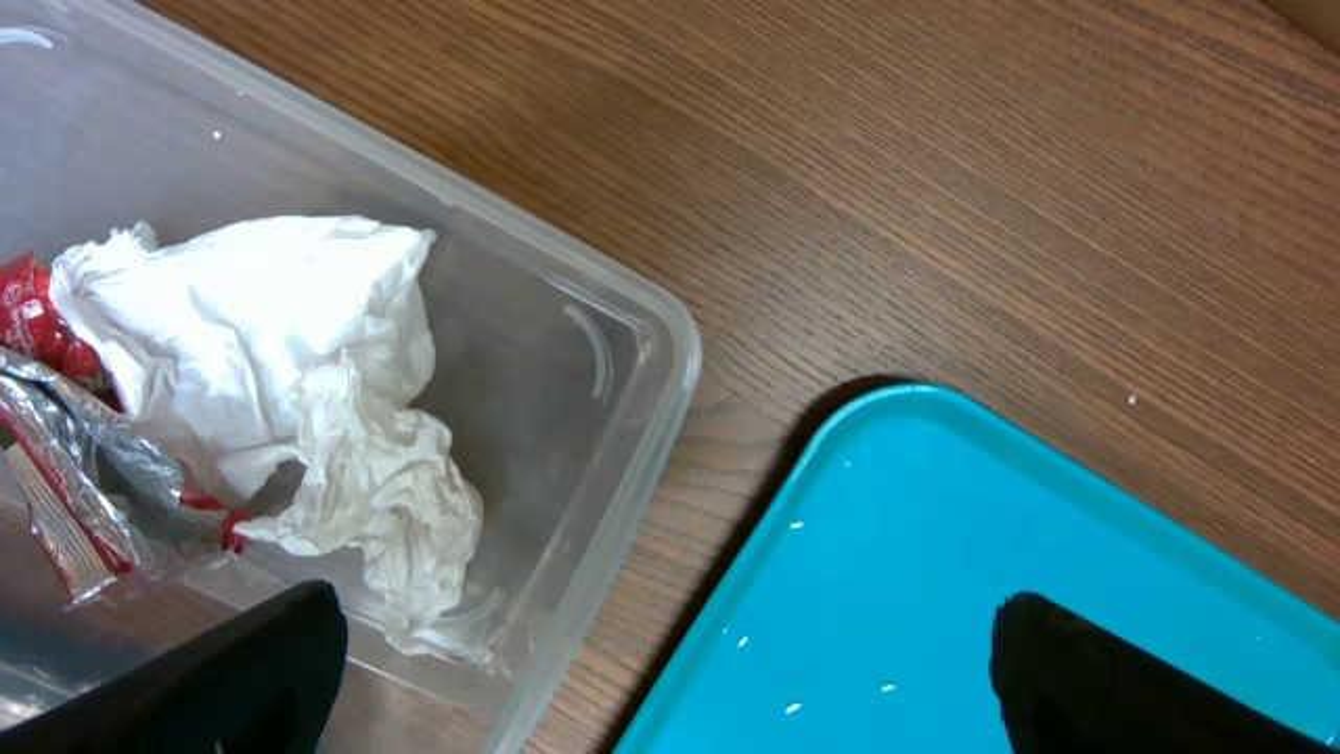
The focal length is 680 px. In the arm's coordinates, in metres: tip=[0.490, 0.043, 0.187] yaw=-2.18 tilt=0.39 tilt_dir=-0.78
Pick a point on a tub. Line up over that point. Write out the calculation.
Tub: pixel (631, 398)
Going straight down, the gripper lands at: (645, 477)
Offset right in the picture ~ -0.003 m
Offset up in the picture ~ 0.011 m
Picture right, in the arm's axes = (cos(yaw), sin(yaw)) = (cos(-2.18), sin(-2.18)) = (-0.572, -0.820)
Picture up, in the arm's axes = (-sin(yaw), cos(yaw)) = (0.820, -0.572)
Move = offset right * picture right + offset up * picture up = -0.003 * (-0.572, -0.820) + 0.011 * (0.820, -0.572) = (0.011, -0.004) m
Goal = tip + move = (0.490, 0.043) + (0.011, -0.004) = (0.501, 0.039) m
Distance to move = sqrt(0.011**2 + (-0.004)**2) = 0.012 m
Lined up already (within 0.02 m)? 0.012 < 0.02, so yes
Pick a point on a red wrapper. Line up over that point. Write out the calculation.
Red wrapper: pixel (32, 315)
Going straight down, the gripper lands at: (645, 477)
Offset right in the picture ~ -0.207 m
Offset up in the picture ~ 0.043 m
Picture right, in the arm's axes = (cos(yaw), sin(yaw)) = (cos(-2.18), sin(-2.18)) = (-0.572, -0.820)
Picture up, in the arm's axes = (-sin(yaw), cos(yaw)) = (0.820, -0.572)
Move = offset right * picture right + offset up * picture up = -0.207 * (-0.572, -0.820) + 0.043 * (0.820, -0.572) = (0.154, 0.145) m
Goal = tip + move = (0.490, 0.043) + (0.154, 0.145) = (0.644, 0.188) m
Distance to move = sqrt(0.154**2 + 0.145**2) = 0.212 m
Lined up already (within 0.02 m)? 0.212 >= 0.02, so no
